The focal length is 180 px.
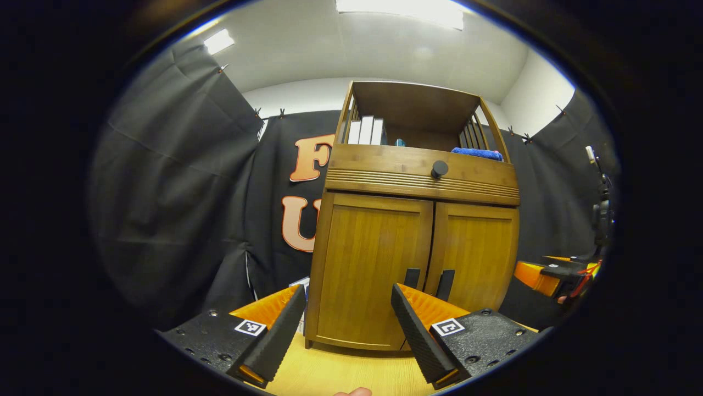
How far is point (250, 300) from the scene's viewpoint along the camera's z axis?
78.6 cm

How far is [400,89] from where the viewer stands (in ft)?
2.049

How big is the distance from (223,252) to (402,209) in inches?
36.39

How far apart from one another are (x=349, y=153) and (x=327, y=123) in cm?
68.6

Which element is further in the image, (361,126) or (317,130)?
(317,130)

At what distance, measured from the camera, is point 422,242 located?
0.382 metres

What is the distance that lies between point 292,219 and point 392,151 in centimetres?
68.9

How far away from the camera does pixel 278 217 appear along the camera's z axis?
37.28 inches

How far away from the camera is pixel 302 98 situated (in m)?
1.644

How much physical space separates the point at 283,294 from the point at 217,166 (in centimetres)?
92.5

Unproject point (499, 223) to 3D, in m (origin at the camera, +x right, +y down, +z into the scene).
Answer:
(0.399, 0.070, 0.343)

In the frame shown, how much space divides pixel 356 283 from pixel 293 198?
0.680 m

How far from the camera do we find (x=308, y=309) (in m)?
0.390

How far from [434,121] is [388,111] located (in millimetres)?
252

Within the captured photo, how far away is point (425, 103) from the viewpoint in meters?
0.663

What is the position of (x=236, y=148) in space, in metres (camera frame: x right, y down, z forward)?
(-0.686, -0.356, 0.865)

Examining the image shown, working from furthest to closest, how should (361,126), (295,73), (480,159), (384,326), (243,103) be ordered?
1. (295,73)
2. (243,103)
3. (361,126)
4. (480,159)
5. (384,326)

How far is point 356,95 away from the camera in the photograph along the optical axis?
710mm

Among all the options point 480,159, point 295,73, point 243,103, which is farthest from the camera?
point 295,73

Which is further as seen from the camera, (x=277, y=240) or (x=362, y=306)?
(x=277, y=240)

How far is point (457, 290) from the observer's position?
0.330 meters

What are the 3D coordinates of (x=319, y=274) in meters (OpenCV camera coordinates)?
(-0.078, 0.212, 0.404)

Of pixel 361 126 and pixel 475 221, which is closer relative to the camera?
pixel 475 221
